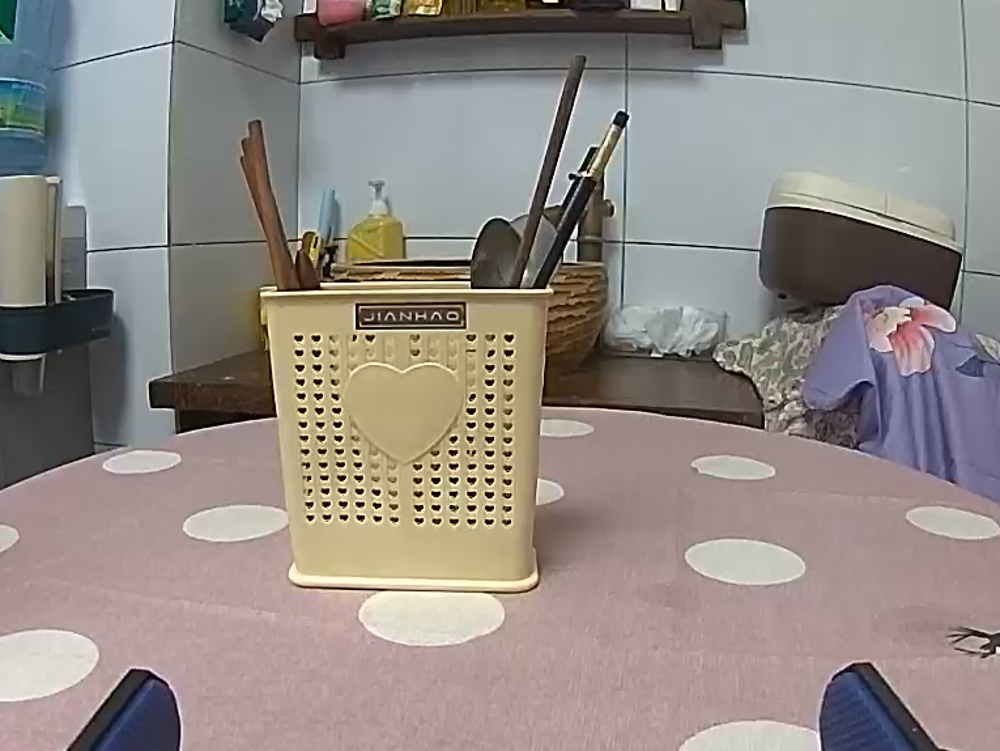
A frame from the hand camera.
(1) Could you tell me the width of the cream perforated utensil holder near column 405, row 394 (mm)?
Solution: About 131 mm.
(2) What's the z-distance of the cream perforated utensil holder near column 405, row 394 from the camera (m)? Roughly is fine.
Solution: I'd estimate 0.39 m.
